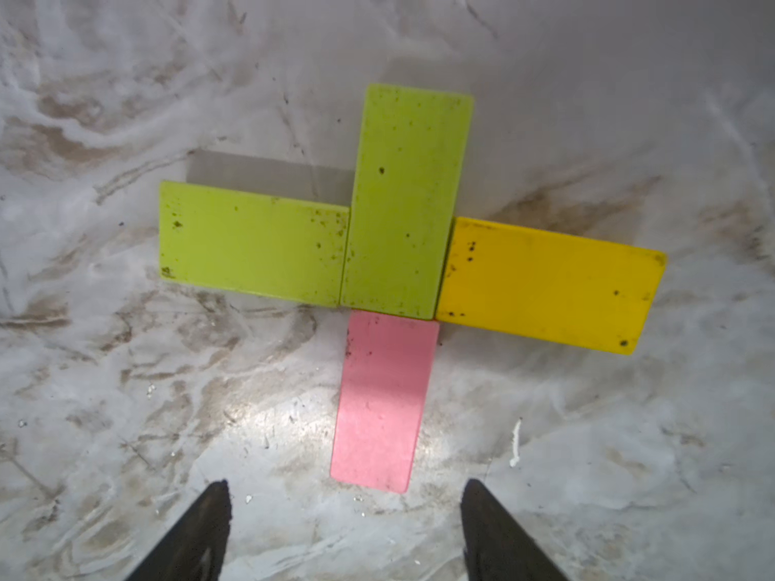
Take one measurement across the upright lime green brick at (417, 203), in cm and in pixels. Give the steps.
Real size ~ 3.0 cm
Edge pixels: (352, 195), (454, 208)
Size in pixels = sqrt((454 - 352)**2 + (208 - 195)**2) = 103 px
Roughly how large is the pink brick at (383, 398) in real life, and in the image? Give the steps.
Real size ~ 5.9 cm
Edge pixels: (371, 488), (395, 316)
Size in pixels = sqrt((395 - 371)**2 + (488 - 316)**2) = 174 px
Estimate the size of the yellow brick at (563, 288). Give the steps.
Real size ~ 6.1 cm
Edge pixels: (446, 266), (651, 305)
Size in pixels = sqrt((651 - 446)**2 + (305 - 266)**2) = 209 px
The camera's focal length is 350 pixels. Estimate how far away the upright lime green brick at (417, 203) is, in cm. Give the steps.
Depth = focal length * real size / size in pixels = 350 * 3.0 / 103 = 10.2 cm
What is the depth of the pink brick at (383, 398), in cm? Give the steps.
Depth = focal length * real size / size in pixels = 350 * 5.9 / 174 = 11.9 cm
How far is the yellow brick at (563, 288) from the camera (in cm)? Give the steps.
Depth = focal length * real size / size in pixels = 350 * 6.1 / 209 = 10.2 cm
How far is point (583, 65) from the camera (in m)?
0.100
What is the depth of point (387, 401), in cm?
11.5
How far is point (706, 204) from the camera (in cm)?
10.6
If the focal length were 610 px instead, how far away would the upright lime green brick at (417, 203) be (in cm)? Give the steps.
Depth = focal length * real size / size in pixels = 610 * 3.0 / 103 = 17.8 cm
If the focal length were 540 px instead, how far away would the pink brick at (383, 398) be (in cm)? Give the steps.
Depth = focal length * real size / size in pixels = 540 * 5.9 / 174 = 18.3 cm
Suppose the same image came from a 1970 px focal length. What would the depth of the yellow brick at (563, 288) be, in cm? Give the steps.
Depth = focal length * real size / size in pixels = 1970 * 6.1 / 209 = 57.5 cm
